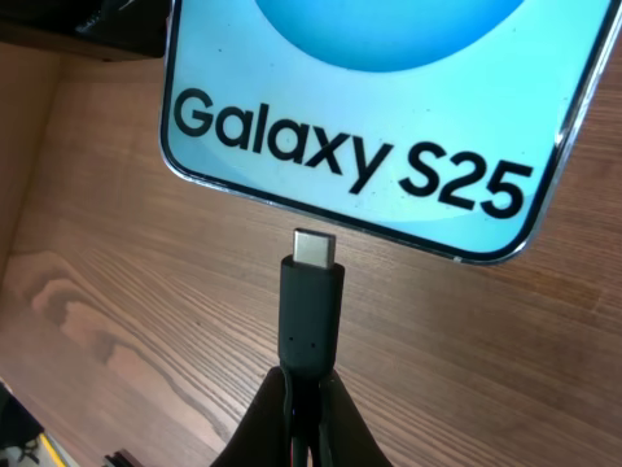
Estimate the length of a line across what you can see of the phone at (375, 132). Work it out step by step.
Real span: about 7.0 cm
Edges: (161, 132), (577, 132)
Span in the image = 577 - 161 = 416 px
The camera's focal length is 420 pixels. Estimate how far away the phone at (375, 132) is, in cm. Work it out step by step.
Depth = focal length * real span / span in the image = 420 * 7.0 / 416 = 7.1 cm
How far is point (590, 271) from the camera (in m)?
0.297
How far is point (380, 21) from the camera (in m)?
0.066
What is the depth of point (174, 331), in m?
0.497
